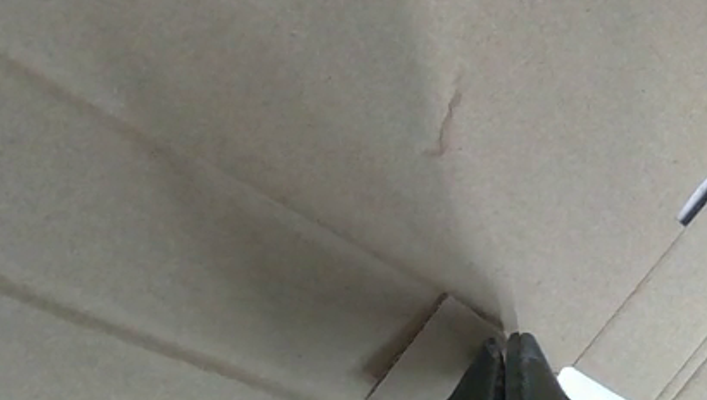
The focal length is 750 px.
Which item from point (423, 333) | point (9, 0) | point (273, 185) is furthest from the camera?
point (423, 333)

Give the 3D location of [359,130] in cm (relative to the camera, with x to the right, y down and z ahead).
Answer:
(0.1, -1.1, 12.3)

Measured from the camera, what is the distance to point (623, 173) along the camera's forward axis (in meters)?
0.142

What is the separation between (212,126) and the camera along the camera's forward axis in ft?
0.383

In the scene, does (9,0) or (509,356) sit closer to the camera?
(9,0)

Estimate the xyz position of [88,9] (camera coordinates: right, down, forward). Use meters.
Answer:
(-0.033, -0.024, 0.106)

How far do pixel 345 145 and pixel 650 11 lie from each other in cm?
6.0

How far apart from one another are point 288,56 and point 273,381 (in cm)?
5.8

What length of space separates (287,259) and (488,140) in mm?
40

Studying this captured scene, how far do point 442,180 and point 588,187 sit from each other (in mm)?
31

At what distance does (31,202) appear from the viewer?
11.4 cm

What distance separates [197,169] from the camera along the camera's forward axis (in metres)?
0.119

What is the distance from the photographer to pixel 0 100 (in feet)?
0.352

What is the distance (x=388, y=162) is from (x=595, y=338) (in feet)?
0.221

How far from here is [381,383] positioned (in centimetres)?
14.4

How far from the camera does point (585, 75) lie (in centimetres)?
13.1

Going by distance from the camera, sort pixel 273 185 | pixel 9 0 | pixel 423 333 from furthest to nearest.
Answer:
pixel 423 333, pixel 273 185, pixel 9 0

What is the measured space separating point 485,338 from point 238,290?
0.049 metres

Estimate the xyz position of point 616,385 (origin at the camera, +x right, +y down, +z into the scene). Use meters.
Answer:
(0.062, 0.044, 0.166)

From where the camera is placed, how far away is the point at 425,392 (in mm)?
148

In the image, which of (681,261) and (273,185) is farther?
(681,261)

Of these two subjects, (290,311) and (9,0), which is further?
(290,311)

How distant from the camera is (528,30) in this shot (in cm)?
12.4
